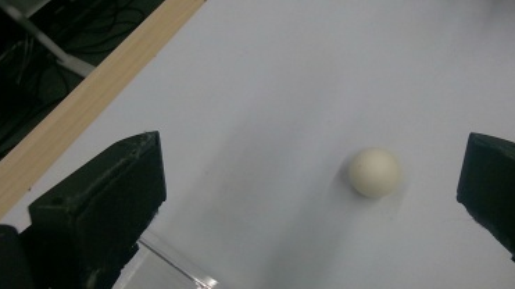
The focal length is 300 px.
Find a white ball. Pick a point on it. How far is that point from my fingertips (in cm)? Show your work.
Where the fingertips would meet: at (310, 142), depth ≈ 11.4 cm
White ball: at (374, 170), depth ≈ 23.1 cm
Ahead = object depth - fingertip depth = 23.1 - 11.4 = 11.7 cm
Right of the fingertips ≈ 5.9 cm
Down from the fingertips ≈ 2.9 cm
Straight-line distance = sqrt(ahead^2 + right^2 + down^2) = sqrt(11.7^2 + 5.9^2 + 2.9^2) = 13.4 cm
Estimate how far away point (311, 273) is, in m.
0.238
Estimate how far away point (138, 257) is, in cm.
26.5
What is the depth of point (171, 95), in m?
0.354
